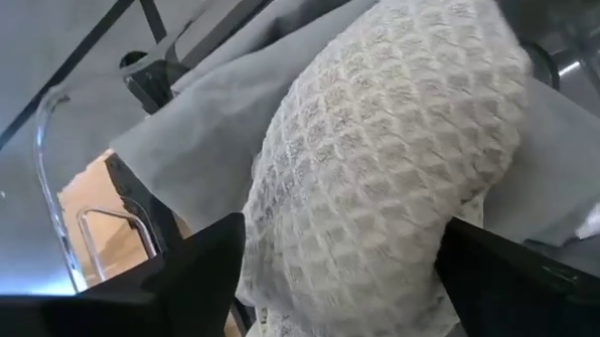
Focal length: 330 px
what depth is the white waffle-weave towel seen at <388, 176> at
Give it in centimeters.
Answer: Roughly 8.6 centimeters.
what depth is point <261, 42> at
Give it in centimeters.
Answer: Roughly 13.2 centimeters.
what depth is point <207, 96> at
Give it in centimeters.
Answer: Roughly 13.5 centimeters.
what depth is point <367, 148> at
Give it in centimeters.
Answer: Roughly 8.8 centimeters.
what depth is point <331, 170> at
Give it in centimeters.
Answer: Roughly 9.2 centimeters.
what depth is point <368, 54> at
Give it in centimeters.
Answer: Roughly 9.5 centimeters.
